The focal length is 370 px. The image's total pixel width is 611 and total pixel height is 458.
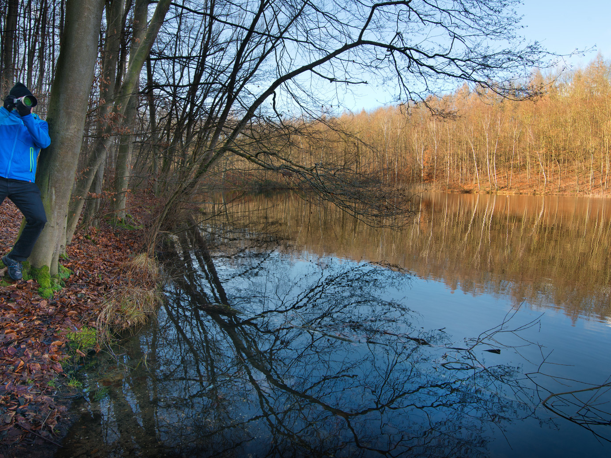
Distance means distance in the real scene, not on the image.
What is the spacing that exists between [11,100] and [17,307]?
2020mm

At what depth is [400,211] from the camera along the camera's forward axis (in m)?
7.60

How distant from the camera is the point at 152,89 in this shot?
8.60 m

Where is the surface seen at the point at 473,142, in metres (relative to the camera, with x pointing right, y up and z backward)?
(19.06, 9.79, -42.61)

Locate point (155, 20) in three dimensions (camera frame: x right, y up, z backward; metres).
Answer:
(-2.70, 3.75, -6.52)

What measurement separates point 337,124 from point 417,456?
609 centimetres

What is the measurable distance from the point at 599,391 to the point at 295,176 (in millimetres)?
5120

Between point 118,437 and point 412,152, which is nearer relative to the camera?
point 118,437

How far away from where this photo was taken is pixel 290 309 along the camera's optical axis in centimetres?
598

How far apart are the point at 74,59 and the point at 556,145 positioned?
4641cm

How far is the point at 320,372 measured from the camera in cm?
399

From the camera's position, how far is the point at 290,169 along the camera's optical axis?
684 cm

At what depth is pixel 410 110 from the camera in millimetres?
8050

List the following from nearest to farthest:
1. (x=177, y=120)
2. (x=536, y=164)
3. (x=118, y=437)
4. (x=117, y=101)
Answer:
(x=118, y=437)
(x=117, y=101)
(x=177, y=120)
(x=536, y=164)

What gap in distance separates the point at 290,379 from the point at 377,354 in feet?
3.90

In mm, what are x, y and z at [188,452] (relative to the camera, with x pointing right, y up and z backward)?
(-856, -1627, -2669)

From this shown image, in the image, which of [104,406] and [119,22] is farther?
[119,22]

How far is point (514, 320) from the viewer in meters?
5.90

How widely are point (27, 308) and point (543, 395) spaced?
5.31 metres

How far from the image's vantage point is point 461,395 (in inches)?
147

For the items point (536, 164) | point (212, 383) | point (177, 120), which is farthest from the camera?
point (536, 164)

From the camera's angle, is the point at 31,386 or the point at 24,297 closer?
the point at 31,386

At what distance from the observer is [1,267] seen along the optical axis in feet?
12.9
